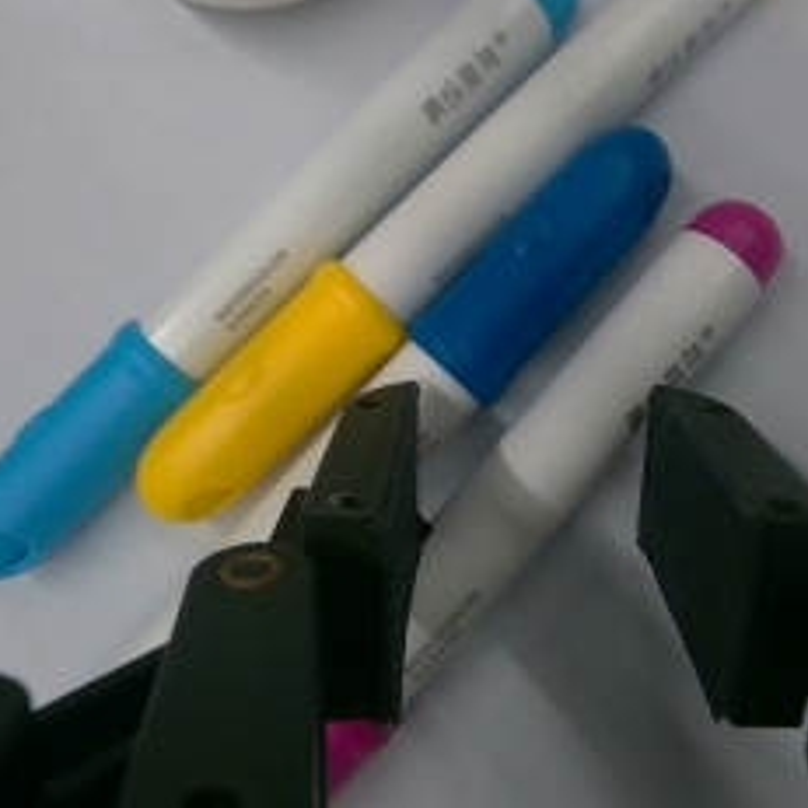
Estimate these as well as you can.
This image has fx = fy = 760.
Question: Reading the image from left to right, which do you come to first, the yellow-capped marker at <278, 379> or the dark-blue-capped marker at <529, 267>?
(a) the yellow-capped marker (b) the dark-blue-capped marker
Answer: a

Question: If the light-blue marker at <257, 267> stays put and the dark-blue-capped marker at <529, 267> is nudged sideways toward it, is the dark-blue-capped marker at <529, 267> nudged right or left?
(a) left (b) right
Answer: a

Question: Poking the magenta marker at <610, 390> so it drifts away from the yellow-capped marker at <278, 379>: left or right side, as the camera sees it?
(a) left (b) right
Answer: a

